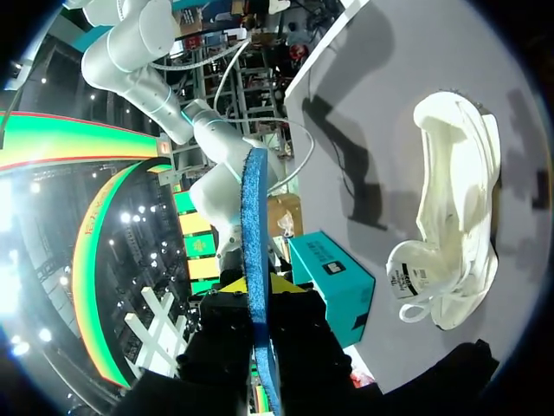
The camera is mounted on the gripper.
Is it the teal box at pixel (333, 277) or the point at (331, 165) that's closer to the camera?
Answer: teal box at pixel (333, 277)
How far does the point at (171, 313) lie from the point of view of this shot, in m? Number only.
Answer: 4.88
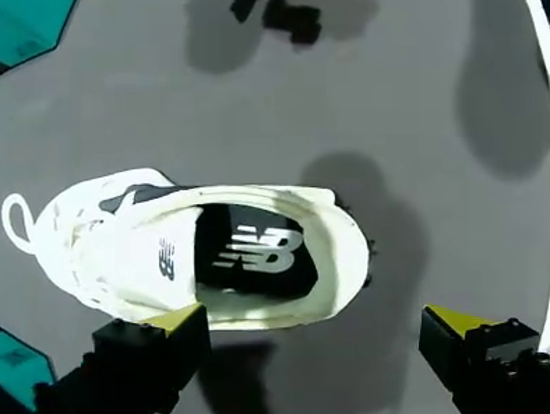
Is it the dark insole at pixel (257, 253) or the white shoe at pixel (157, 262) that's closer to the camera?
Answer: white shoe
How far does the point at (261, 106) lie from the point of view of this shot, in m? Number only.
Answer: 0.24
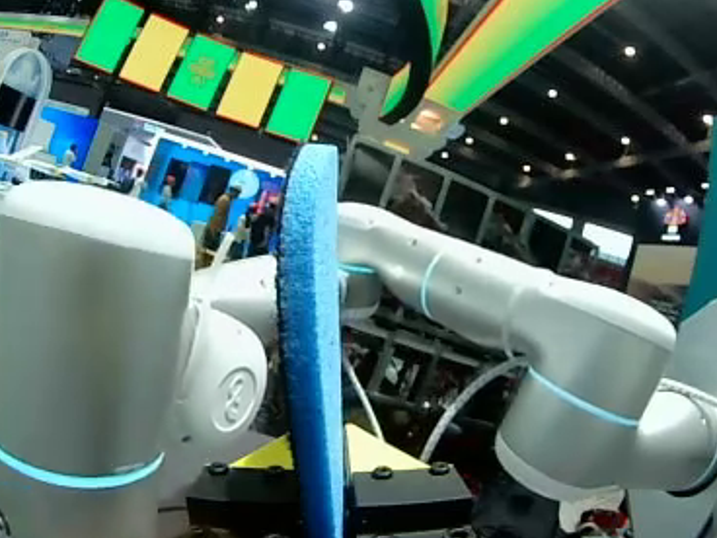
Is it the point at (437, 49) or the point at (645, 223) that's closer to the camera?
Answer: point at (437, 49)
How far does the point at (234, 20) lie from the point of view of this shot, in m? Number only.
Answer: 5.92
